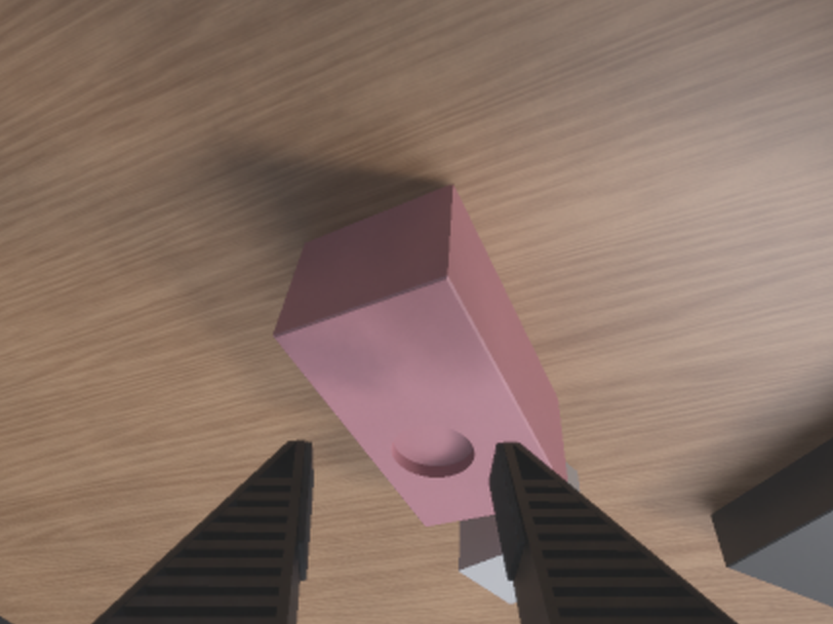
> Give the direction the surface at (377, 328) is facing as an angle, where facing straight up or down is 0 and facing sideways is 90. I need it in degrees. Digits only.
0
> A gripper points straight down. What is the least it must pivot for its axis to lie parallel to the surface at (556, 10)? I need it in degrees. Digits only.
90
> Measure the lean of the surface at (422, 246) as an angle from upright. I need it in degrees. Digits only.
0
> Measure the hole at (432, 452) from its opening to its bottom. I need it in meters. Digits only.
0.004
